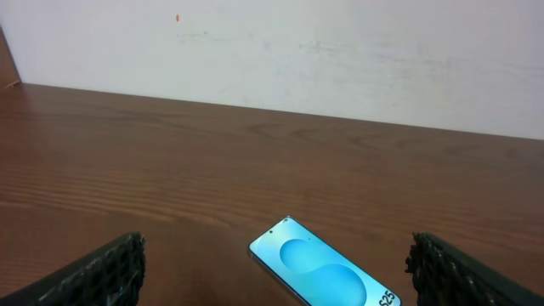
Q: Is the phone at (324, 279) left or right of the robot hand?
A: right
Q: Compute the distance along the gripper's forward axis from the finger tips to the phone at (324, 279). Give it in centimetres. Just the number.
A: 11.3
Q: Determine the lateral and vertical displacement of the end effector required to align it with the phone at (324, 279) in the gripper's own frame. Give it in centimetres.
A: 4.8 to the right, 15.1 down
